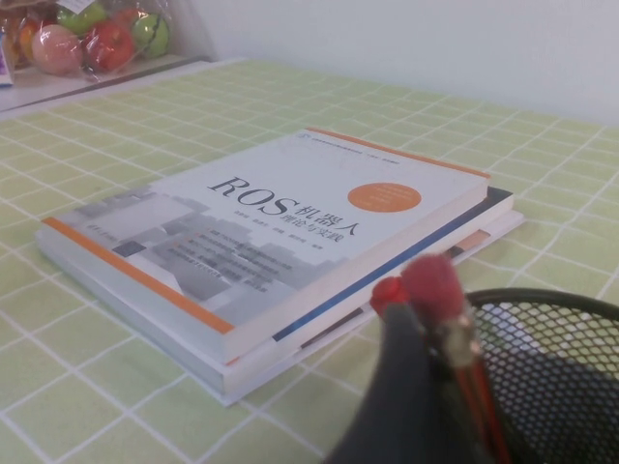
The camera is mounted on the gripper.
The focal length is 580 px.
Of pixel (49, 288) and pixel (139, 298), pixel (49, 288) is lower.
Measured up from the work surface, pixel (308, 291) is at 0.031 metres.
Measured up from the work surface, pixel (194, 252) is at 0.035 metres.
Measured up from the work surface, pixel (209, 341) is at 0.027 metres.
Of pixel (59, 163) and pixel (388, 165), pixel (59, 163) is lower.
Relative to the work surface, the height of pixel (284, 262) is 0.035 metres.
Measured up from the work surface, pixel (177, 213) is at 0.035 metres.
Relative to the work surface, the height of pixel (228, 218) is 0.035 metres.
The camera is 0.211 metres above the work surface.
